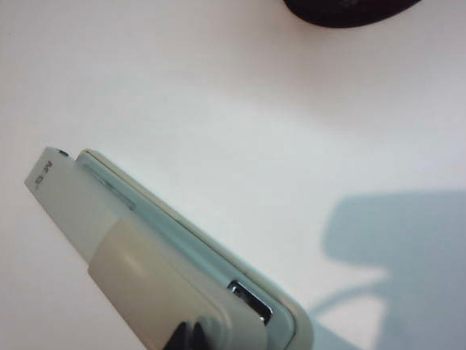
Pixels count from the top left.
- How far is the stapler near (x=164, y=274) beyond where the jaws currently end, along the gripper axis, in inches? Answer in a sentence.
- The axial distance from the jaws to the stapler near (x=164, y=274) is 1.0 in.
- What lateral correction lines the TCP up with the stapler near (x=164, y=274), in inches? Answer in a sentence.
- The side offset from the fingertips to the stapler near (x=164, y=274) works out to 0.4 in left.
